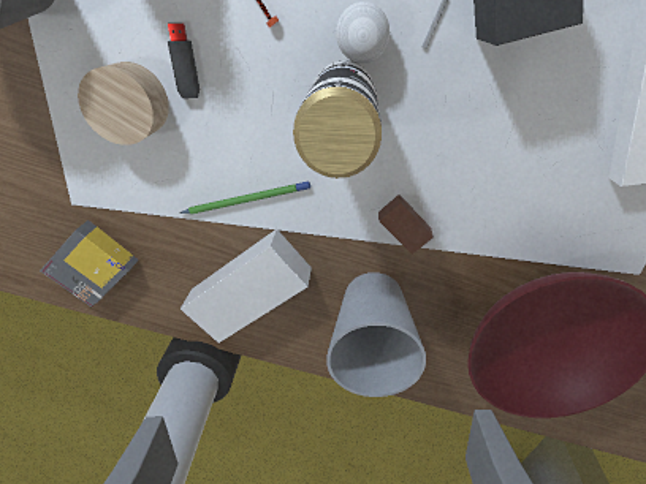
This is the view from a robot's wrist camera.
Lateral shift needed to align the end effector with the cup located at x=376, y=348 (millimetres)? Leave out the unit. Count right as positive. Answer: 44
Tell me the sideways distance I'd have to cover to line up with the bolt. I need it in millimetres. Leave out the unit. Positive means right. Answer: -51
Operator question: how far should I jog the arm left/right and up/down to center on the driver bit (millimetres)? Leave out the unit. Positive means right and up. Answer: (82, 109)
How far does the arm still need to advance before the fingertips are even with the bolt (millimetres)? Leave out the unit. Answer: 308
Test item: indicate whether the ball is located left or right of the gripper. Answer: right
